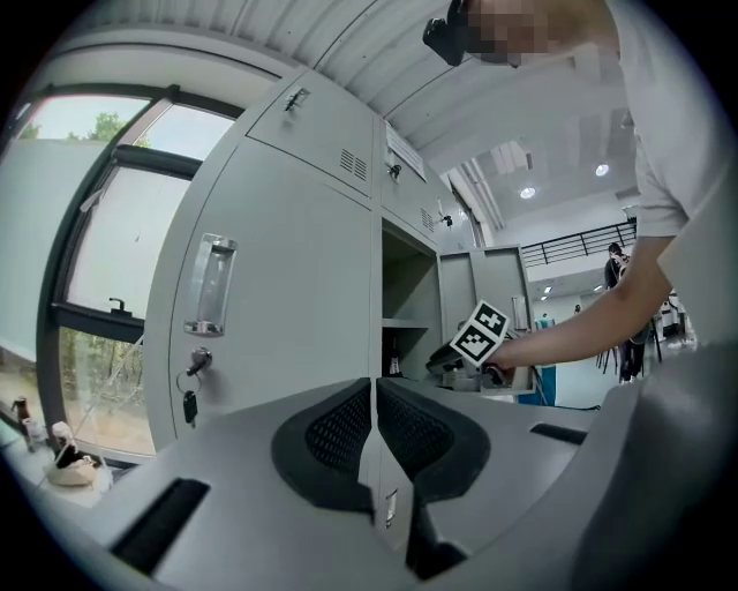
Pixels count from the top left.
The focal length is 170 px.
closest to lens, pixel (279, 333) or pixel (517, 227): pixel (279, 333)
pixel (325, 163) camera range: 26.8 cm
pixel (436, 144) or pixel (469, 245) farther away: pixel (436, 144)
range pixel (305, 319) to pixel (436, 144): 196.3 cm
